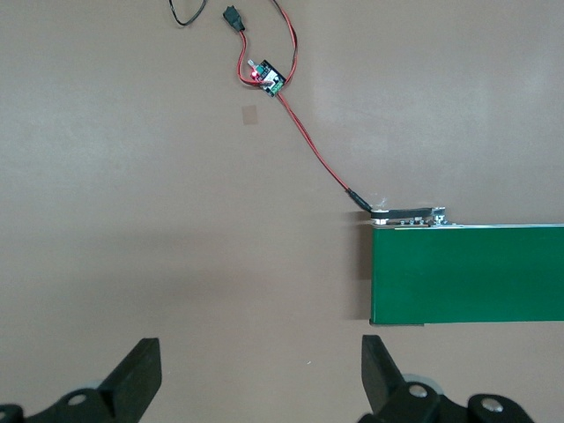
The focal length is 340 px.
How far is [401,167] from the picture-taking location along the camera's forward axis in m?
0.56

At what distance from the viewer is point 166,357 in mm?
604

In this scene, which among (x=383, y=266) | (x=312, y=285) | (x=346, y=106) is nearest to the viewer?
(x=383, y=266)

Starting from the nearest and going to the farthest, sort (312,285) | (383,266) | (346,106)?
(383,266) < (346,106) < (312,285)

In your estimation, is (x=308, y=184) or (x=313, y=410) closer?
(x=308, y=184)

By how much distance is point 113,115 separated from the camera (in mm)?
551

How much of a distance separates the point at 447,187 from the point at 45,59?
0.68 m

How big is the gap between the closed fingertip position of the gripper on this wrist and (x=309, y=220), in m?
0.41

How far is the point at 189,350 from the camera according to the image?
0.60 m

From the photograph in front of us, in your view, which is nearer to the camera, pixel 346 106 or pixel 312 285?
pixel 346 106

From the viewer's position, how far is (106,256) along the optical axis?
0.58 meters

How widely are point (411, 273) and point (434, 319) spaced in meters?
0.08

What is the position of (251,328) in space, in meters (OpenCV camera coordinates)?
(-0.058, 0.198, 0.597)

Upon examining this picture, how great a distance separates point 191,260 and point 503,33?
620mm

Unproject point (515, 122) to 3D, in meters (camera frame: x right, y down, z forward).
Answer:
(0.374, -0.150, 0.547)

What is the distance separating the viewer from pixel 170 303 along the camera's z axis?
59.1cm

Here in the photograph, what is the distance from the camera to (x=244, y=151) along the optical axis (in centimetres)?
55.7

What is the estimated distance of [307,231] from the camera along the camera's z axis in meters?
0.57

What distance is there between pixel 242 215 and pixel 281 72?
0.24 m

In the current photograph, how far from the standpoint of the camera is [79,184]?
566mm

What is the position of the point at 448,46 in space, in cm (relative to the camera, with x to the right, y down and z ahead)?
(25.9, -26.6, 53.3)

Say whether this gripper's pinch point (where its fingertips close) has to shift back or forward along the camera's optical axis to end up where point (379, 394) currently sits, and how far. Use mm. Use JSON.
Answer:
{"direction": "back", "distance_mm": 43}

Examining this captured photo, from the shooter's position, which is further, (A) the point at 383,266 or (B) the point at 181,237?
(B) the point at 181,237

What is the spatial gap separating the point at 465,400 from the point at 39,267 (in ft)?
2.60

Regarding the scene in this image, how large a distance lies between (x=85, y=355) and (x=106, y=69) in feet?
1.62

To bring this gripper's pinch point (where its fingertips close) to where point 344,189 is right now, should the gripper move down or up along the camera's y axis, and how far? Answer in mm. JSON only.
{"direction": "up", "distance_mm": 106}

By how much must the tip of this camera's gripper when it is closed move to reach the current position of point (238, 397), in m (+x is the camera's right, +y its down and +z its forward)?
(-0.074, 0.266, 0.450)
